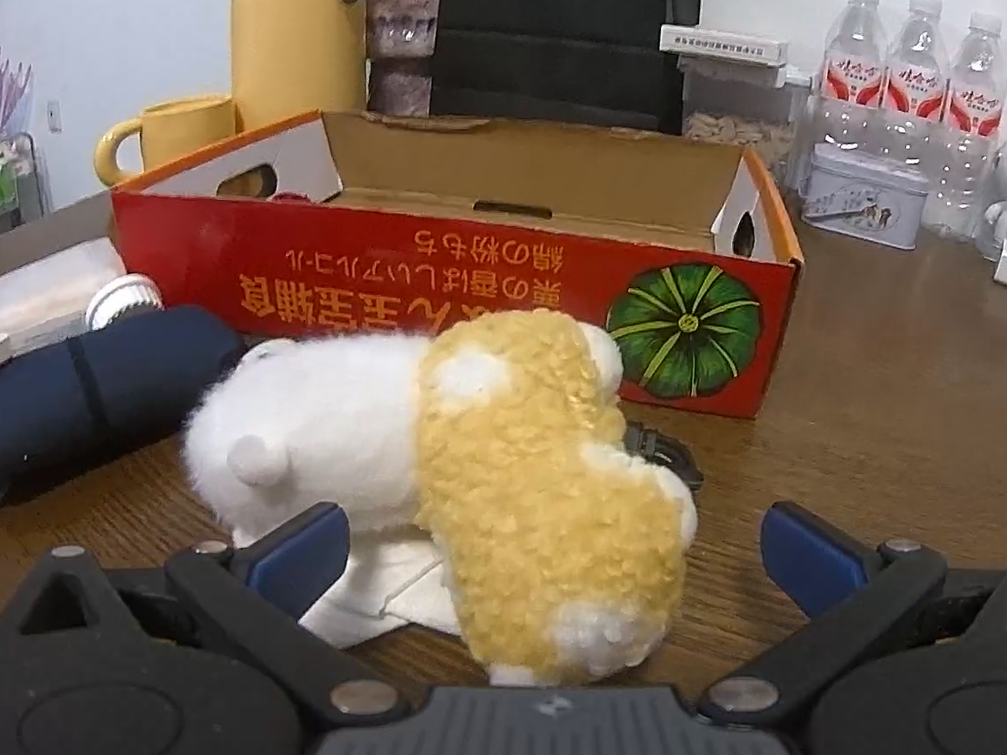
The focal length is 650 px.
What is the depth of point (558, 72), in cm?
57.8
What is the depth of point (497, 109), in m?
0.619
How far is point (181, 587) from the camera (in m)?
0.072
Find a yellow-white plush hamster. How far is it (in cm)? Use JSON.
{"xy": [566, 537], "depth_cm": 12.2}
